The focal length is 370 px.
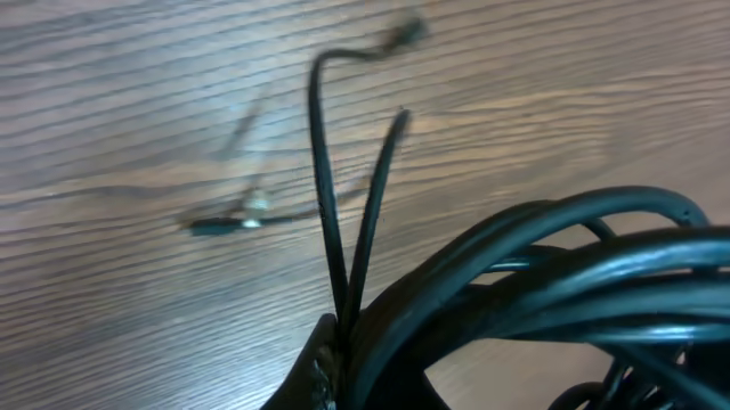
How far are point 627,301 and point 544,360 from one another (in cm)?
29.4

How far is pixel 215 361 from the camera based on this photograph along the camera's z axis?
0.211 m

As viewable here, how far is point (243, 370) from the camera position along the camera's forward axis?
0.218m

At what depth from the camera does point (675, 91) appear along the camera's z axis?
1.187 feet

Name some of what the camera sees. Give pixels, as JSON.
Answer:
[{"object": "cables", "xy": [570, 268]}]

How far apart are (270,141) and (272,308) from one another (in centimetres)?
9.8

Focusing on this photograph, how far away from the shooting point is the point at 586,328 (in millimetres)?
82

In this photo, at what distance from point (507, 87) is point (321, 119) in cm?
14.7

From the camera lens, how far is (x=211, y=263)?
0.204m

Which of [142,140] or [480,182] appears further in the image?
[480,182]

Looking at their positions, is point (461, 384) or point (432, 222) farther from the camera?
point (461, 384)

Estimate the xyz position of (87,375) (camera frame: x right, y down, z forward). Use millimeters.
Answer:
(-141, 86, 186)

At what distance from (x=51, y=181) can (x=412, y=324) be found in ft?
0.601

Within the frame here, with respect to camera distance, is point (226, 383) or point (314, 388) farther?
point (226, 383)

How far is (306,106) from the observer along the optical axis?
215mm

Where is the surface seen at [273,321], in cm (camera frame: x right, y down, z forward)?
(-5.6, 7.0, 22.2)

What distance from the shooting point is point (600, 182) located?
0.331 meters

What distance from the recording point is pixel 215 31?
0.627ft
